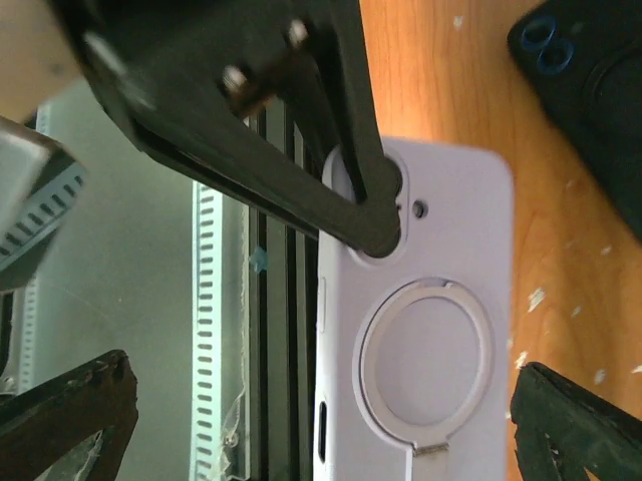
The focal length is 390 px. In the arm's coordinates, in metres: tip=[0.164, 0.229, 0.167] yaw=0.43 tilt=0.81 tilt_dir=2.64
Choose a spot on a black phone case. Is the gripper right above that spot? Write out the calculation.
Black phone case: pixel (576, 49)
Spot straight below the gripper: (381, 354)
Gap right in the image ≈ 0.064 m
Gap up in the image ≈ 0.144 m
Image right, in the arm's axes = (cos(yaw), sin(yaw)) = (cos(0.43), sin(0.43)) = (0.909, 0.417)
Image up, in the arm's axes = (-sin(yaw), cos(yaw)) = (-0.417, 0.909)
Move = gap right × image right + gap up × image up = 0.064 × (0.909, 0.417) + 0.144 × (-0.417, 0.909) = (-0.002, 0.158) m
Goal = tip + move = (0.164, 0.229) + (-0.002, 0.158) = (0.162, 0.387) m
Length of the move = √((-0.002)² + 0.158²) = 0.158 m
Lined up (within 0.02 m)? 0.158 ≥ 0.02, so no
